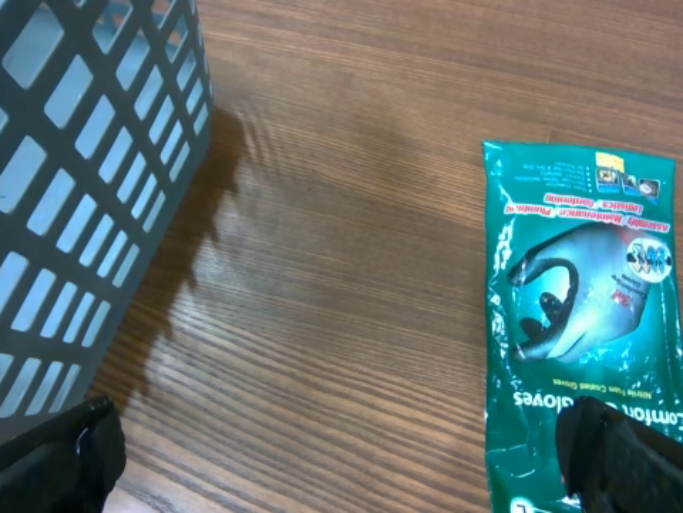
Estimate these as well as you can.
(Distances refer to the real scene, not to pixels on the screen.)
The Euclidean distance from the spot at x=272, y=123 to the spot at x=201, y=308 measures 15.3 centimeters.
From the lens, the spot at x=113, y=133 is about 20.6 centimeters away.
From the lens, the spot at x=352, y=398 is about 29.4 centimeters away.
Looking through the camera, the spot at x=201, y=308 is about 31.3 centimeters away.
